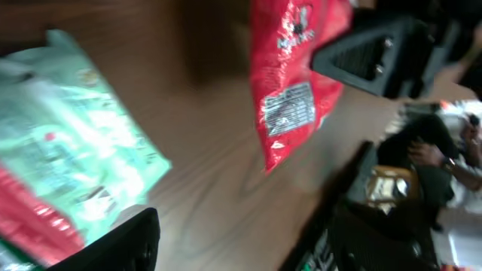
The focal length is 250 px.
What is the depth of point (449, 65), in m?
0.213
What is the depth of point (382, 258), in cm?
6.3
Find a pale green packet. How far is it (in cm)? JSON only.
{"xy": [77, 150], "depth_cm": 16.2}
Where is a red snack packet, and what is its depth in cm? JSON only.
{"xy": [295, 25], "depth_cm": 15.0}
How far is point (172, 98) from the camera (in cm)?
23.1
